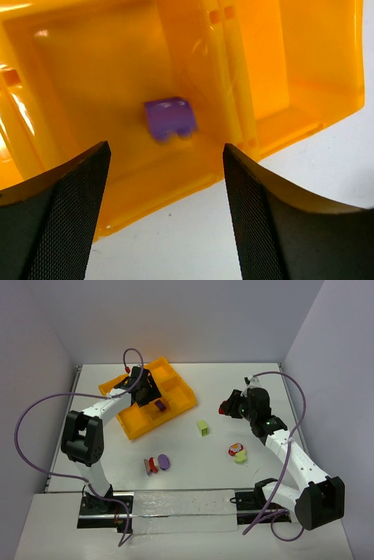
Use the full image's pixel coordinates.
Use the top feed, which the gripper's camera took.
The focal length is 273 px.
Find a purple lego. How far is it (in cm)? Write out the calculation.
Location: (171, 117)
Opposite edges: (146, 124), (193, 112)
Apparent size = sqrt((193 - 146)^2 + (124 - 112)^2) = 49 px
True size ≈ 3.8 cm
Distance = focal length * true size / apparent size = 273 * 3.8 / 49 = 21.2 cm
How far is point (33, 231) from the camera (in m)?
0.071
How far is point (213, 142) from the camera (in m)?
0.211
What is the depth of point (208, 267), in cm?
31.6
